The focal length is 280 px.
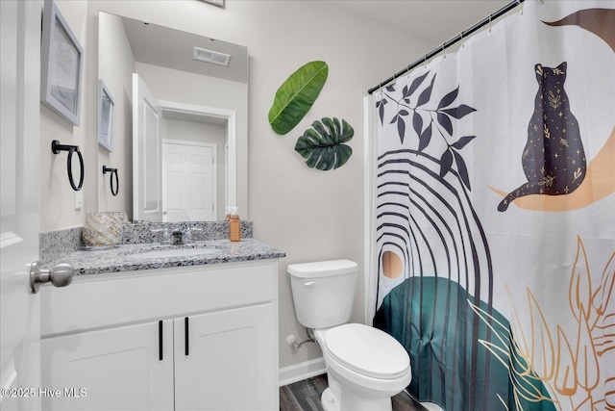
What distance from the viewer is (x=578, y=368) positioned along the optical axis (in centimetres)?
96

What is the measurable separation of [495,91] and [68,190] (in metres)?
1.82

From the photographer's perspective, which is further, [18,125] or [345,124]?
[345,124]

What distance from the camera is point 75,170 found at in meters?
1.25

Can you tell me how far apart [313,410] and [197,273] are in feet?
3.62

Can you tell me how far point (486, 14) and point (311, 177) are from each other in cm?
167

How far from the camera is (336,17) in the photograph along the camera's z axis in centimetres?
194

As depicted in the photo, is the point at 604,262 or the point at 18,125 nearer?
the point at 18,125

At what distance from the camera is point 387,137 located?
182cm

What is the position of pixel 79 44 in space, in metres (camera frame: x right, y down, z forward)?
(-0.94, -0.66, 1.16)

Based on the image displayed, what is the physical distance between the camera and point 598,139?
2.97 feet

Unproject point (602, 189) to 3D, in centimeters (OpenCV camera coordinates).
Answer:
(94, -5, 90)

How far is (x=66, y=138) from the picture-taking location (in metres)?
1.14

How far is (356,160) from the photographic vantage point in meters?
2.04

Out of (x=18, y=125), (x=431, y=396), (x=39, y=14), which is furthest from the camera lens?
(x=431, y=396)

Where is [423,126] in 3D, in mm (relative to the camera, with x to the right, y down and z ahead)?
(627, -426, 1527)

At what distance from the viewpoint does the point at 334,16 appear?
194cm

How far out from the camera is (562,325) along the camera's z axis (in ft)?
3.27

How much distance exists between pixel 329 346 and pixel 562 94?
1.40 m

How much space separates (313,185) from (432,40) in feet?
5.16

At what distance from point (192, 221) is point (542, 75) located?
5.52 feet

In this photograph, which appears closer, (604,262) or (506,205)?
(604,262)

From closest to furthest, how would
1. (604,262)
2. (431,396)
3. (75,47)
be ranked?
(604,262) < (75,47) < (431,396)
